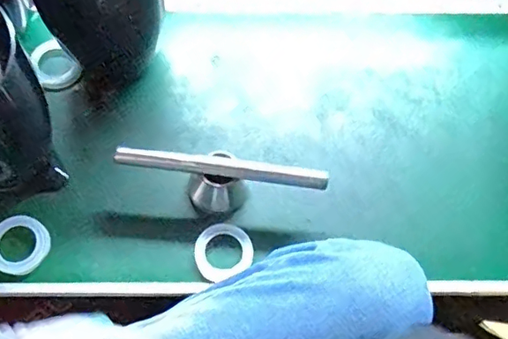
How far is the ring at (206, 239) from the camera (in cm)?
53.1
